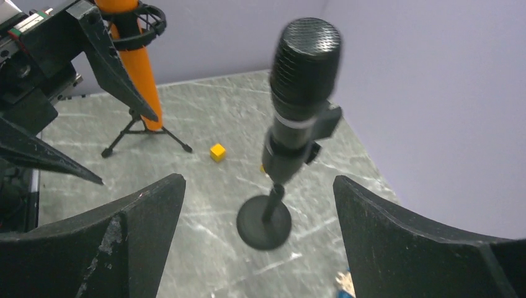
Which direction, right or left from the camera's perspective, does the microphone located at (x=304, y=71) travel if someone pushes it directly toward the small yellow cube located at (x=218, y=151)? left
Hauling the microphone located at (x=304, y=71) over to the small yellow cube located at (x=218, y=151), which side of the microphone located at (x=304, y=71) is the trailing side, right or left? right
